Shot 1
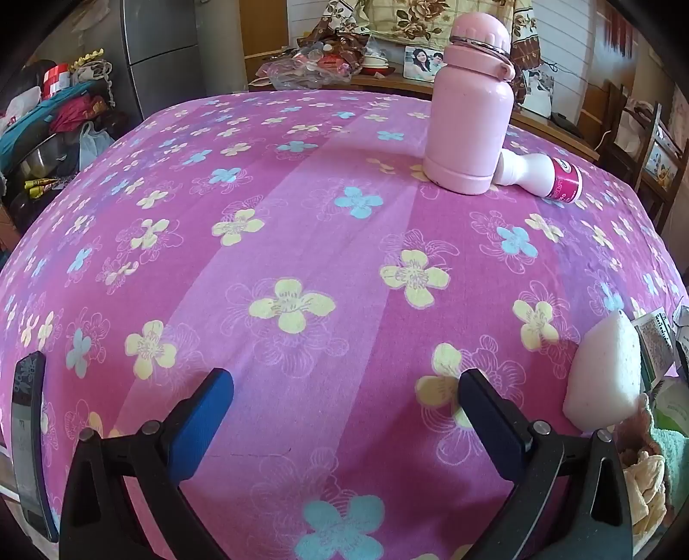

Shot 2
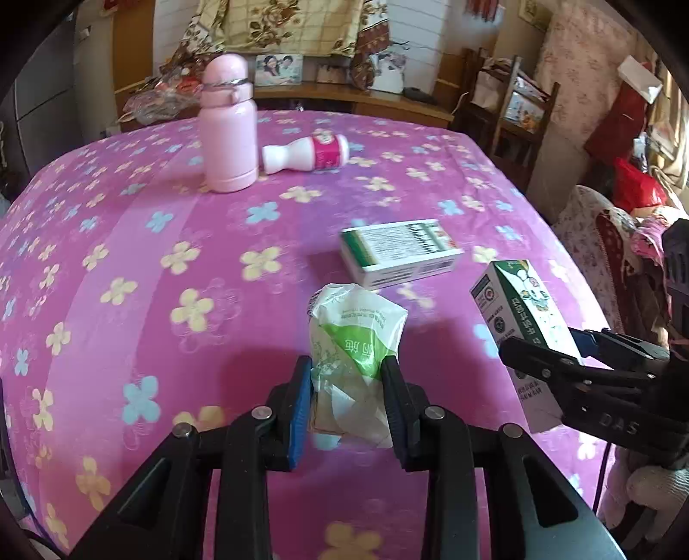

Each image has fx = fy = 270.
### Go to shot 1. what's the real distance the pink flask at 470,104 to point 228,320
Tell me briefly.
Somewhere around 21.7 centimetres.

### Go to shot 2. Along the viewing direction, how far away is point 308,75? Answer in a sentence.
It's 110.9 centimetres away.

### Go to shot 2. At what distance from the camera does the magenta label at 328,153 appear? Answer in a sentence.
I'd say 30.2 centimetres.

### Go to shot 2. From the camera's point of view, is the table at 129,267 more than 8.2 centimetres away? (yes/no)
Yes.

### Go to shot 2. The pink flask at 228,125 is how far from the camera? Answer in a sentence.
I'd say 21.5 centimetres.

